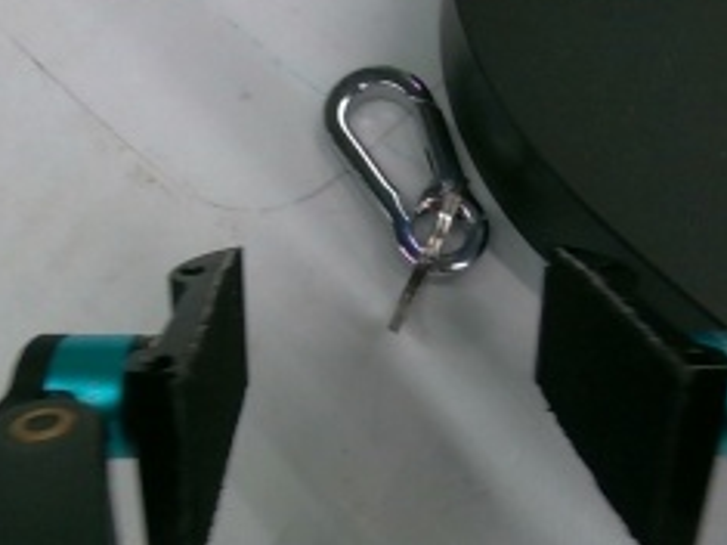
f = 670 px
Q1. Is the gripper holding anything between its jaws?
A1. No, nothing is gripped between the jaws.

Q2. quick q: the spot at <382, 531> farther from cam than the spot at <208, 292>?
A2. Yes.

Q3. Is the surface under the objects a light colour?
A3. Yes, the surface is whitish grey.

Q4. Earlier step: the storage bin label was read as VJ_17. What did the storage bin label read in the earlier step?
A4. VJ_17

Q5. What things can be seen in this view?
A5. A metal carabiner, a black object with a curved edge, and gripper jaws.

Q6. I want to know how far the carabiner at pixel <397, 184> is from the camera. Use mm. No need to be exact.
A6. The estimated depth of the carabiner at pixel <397, 184> from the camera is 141 millimetres.

